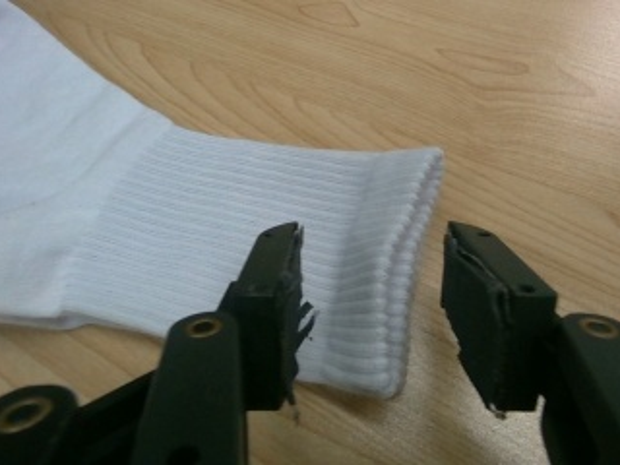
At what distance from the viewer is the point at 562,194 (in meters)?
0.132

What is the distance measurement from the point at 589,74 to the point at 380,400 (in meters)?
0.143

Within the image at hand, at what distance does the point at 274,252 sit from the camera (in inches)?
3.33

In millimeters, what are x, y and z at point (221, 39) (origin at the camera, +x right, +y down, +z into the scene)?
(-39, -86, 190)

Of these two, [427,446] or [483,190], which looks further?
[483,190]

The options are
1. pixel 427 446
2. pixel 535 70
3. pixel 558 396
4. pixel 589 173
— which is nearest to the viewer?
pixel 558 396

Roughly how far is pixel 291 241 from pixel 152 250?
61 millimetres

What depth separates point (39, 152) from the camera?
0.159 meters

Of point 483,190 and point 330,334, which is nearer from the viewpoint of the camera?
point 330,334

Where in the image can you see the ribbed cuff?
(217, 208)

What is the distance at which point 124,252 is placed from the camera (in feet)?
0.435

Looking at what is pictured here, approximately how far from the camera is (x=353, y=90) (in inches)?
6.51

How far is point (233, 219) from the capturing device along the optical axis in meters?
0.134

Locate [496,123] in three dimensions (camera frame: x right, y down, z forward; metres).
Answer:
(0.068, -0.040, 0.149)

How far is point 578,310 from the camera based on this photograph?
115 millimetres

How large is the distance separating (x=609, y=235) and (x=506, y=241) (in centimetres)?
3.1

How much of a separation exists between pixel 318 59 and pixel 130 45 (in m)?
0.089

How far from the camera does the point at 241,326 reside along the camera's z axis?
0.234 ft
